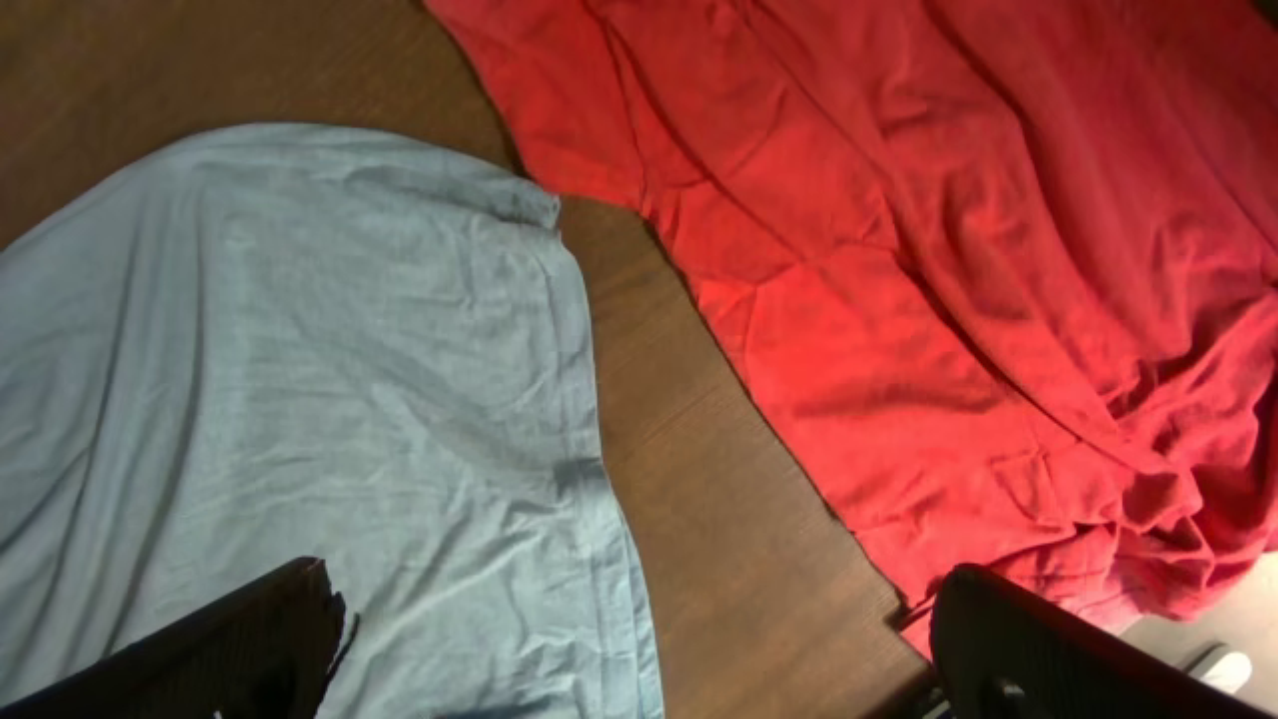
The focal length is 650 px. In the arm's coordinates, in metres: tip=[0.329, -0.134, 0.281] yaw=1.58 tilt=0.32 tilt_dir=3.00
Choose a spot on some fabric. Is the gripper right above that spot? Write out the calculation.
Fabric: at (300, 370)
Spot straight below the gripper: (610, 361)
Gap right in the image: about -0.178 m
Gap up in the image: about -0.005 m
Image right, in the arm's axes = (cos(yaw), sin(yaw)) = (cos(1.58), sin(1.58)) = (-0.009, 1.000)
Image up, in the arm's axes = (-sin(yaw), cos(yaw)) = (-1.000, -0.009)
Move = gap right * image right + gap up * image up = -0.178 * (-0.009, 1.000) + (-0.005) * (-1.000, -0.009) = (0.007, -0.178) m
New position = tip + move = (0.329, -0.134) + (0.007, -0.178) = (0.336, -0.312) m
Distance to move = sqrt(0.007^2 + (-0.178)^2) = 0.178 m
Lined up (within 0.02 m)? 0.178 >= 0.02, so no
